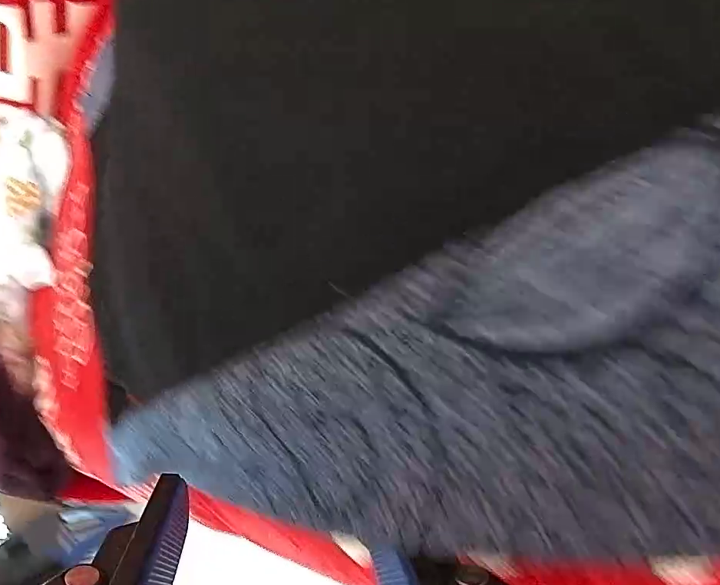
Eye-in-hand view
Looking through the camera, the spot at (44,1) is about 0.34 m away.
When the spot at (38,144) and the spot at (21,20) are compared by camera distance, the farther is the spot at (38,144).
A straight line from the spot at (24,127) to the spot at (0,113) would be 0.04 m long.
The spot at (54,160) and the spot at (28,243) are 0.12 m apart.
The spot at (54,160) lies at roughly 0.49 m from the camera.
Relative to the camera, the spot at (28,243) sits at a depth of 0.51 m.
